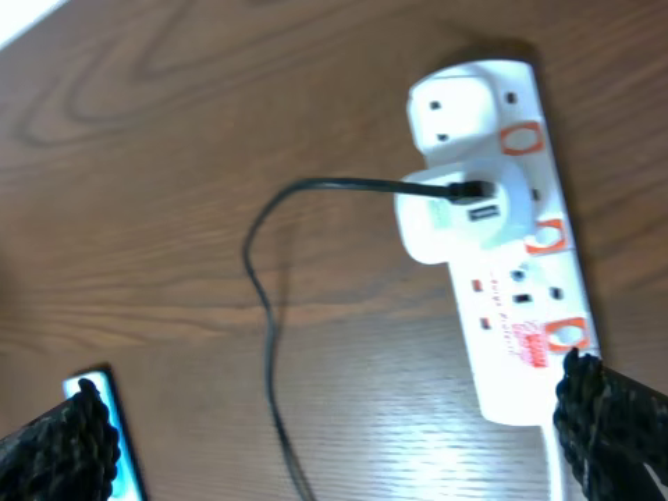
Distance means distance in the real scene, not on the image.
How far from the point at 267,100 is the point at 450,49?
0.137 meters

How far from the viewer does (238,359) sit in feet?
1.227

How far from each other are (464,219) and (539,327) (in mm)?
76

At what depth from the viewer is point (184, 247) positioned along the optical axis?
15.40 inches

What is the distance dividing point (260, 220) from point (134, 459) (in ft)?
0.949

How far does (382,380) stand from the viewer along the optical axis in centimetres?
31.9

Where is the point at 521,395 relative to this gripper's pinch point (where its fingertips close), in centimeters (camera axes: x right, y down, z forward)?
(10.8, 4.7, 16.1)

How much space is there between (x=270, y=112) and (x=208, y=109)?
0.062 metres

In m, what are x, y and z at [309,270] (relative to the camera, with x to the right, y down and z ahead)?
(-0.019, 0.015, 0.337)

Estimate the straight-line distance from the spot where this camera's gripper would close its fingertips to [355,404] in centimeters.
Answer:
24.8

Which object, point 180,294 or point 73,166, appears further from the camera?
point 73,166

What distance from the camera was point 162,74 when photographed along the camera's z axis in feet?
1.268

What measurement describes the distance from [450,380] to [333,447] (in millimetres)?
108

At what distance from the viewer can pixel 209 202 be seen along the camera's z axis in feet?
1.228

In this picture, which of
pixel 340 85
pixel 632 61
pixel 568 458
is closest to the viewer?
pixel 568 458

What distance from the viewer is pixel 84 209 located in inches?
17.58

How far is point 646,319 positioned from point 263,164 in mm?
266

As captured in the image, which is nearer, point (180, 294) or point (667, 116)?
point (667, 116)

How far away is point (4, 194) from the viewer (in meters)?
0.508

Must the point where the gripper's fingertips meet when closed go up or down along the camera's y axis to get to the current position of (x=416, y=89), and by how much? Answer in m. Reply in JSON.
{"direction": "up", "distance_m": 0.128}

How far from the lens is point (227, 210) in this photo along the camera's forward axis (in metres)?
0.367

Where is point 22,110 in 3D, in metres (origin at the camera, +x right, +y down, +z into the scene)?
(-0.342, -0.154, 0.479)

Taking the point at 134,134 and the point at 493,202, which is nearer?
the point at 493,202

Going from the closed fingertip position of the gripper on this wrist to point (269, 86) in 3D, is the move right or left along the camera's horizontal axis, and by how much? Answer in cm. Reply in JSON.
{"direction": "left", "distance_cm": 4.6}

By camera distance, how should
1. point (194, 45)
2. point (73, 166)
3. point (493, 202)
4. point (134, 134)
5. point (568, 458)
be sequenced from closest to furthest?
1. point (568, 458)
2. point (493, 202)
3. point (194, 45)
4. point (134, 134)
5. point (73, 166)

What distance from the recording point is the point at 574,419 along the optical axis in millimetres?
83

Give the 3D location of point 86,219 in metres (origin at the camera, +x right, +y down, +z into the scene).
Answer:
(-0.250, -0.032, 0.446)
